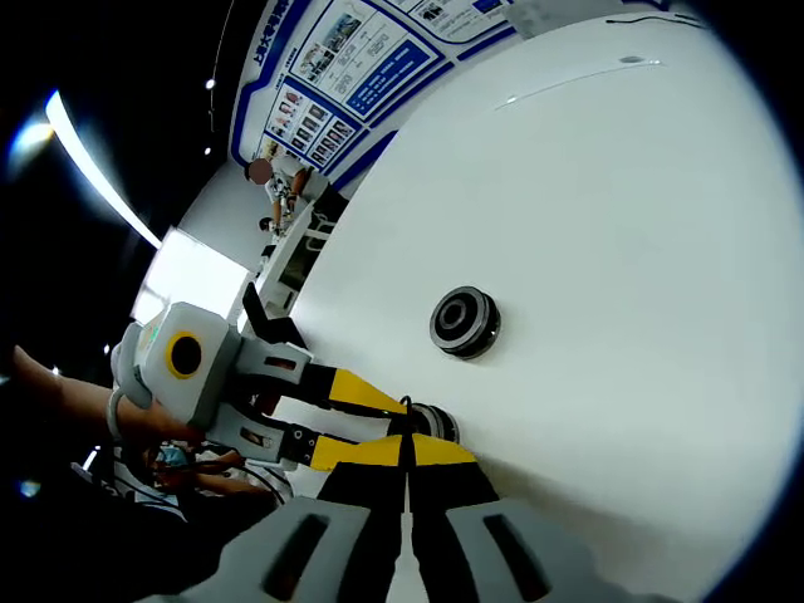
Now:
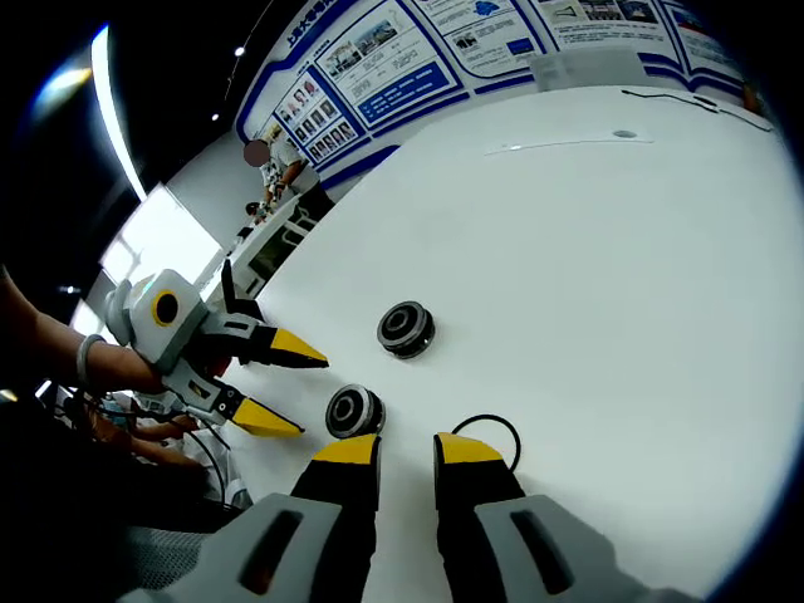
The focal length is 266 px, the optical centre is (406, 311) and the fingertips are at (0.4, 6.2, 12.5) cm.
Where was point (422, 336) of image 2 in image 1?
[488, 327]
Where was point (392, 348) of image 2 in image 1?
[454, 350]
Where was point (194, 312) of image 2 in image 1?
[222, 349]
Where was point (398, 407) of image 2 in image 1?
[475, 421]
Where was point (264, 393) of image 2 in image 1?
[337, 424]
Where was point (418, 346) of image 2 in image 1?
[486, 340]
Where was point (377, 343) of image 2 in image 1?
[434, 346]
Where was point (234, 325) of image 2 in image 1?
[277, 363]
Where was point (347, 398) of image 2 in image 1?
[413, 425]
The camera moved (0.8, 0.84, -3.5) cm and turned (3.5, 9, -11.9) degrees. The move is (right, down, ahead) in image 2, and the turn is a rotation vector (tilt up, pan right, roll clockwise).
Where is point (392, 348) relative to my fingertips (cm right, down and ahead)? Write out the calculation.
Same point in image 1: (454, 350)
Lens distortion: small
With the camera's turn undone = (454, 350) rotated by (-3.5, -9, 11.9) degrees = (402, 371)
Disparity in y = 371 - 348 = 23 px
Pixels from centre = 371 - 311 = 60 px
Depth = (focal length * move down - pixels from centre * move ahead) / disparity = (266 * 0.84 - 60 * (-3.5)) / 23 = (223.44 - (-210)) / 23 = 433.44 / 23 = 18.8 cm
Right of the camera = (x - centre x) * depth / focal length = (392 - 406) * 18.8 / 266 = -1.0 cm
Down from the camera = (y - centre y) * depth / focal length = (348 - 311) * 18.8 / 266 = 2.6 cm
Offset = (right, down, depth) - fingertips = (-1.0, 2.6, 18.8) - (0.4, 6.2, 12.5) = (-1.4, -3.6, 6.3) cm
Between the fingers? no
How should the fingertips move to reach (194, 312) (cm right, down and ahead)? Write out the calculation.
Same point in image 1: (222, 349)
Lens distortion: too large to triangulate
Depth ~ 16.6 cm
Right of the camera ~ -17.3 cm
Down from the camera ~ 0.1 cm
Offset = (right, down, depth) - fingertips = (-17.3, 0.1, 16.6) - (0.4, 6.2, 12.5) = (-17.7, -6.1, 4.1) cm
Between the fingers? no
